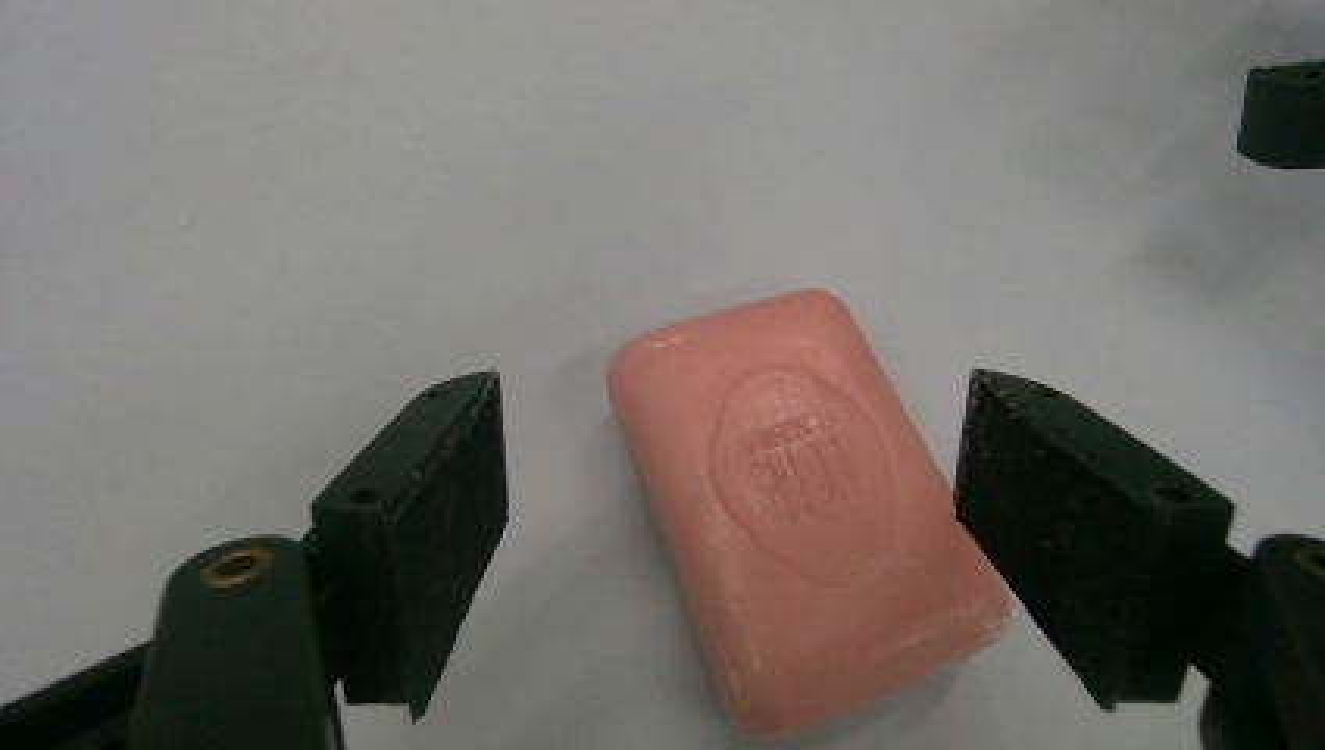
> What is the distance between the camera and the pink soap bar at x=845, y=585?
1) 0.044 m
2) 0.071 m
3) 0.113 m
3
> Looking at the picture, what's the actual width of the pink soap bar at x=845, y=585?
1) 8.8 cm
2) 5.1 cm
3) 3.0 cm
2
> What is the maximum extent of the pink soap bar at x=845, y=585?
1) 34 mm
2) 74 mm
2
